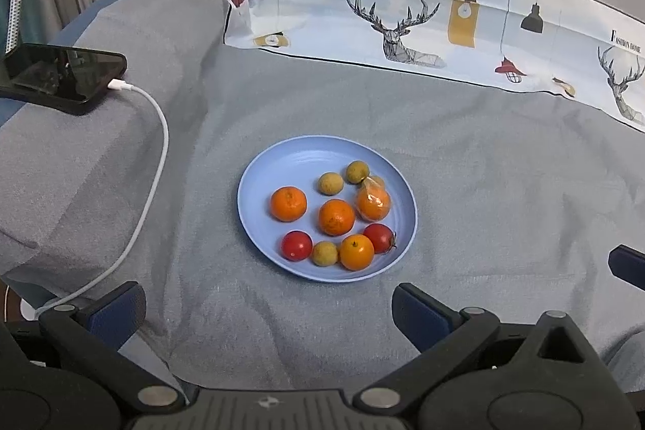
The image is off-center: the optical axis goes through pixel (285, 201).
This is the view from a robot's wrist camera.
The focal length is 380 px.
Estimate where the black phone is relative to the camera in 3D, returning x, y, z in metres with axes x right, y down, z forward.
(-0.176, -0.099, 0.285)

